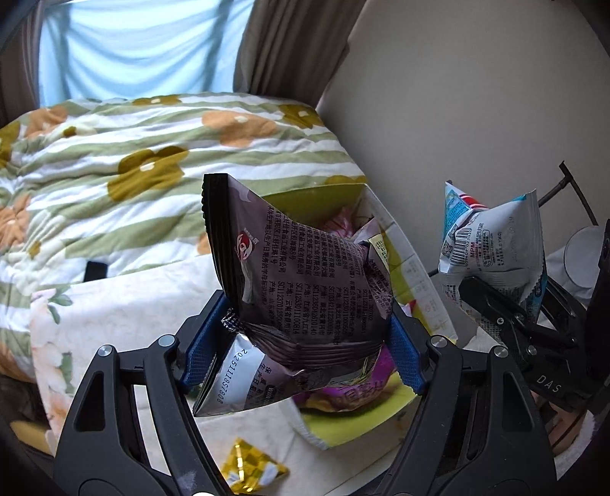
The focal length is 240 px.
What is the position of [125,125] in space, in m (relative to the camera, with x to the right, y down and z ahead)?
(-0.688, -0.414, 0.634)

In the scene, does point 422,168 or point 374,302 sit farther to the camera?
point 422,168

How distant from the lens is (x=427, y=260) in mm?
866

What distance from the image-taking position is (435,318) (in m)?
0.303

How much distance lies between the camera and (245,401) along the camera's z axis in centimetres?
7.4

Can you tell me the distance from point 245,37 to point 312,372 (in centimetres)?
130.1

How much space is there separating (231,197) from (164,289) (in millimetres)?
309

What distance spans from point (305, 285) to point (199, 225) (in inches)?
22.36

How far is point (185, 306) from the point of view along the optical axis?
1.000 ft

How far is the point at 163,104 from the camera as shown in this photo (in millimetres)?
780

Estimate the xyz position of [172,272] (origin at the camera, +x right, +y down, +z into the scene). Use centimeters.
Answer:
(-20.9, 6.2, 32.9)

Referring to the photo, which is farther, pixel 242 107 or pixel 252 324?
pixel 242 107

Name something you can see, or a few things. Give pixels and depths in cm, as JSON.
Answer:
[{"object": "dark packet", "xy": [301, 275], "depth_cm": 8.0}]

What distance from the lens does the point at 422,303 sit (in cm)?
32.4

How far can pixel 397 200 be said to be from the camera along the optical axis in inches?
38.16

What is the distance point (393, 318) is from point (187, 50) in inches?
56.92

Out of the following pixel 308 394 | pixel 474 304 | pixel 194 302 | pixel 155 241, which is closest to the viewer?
pixel 474 304

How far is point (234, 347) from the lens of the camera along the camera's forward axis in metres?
0.084
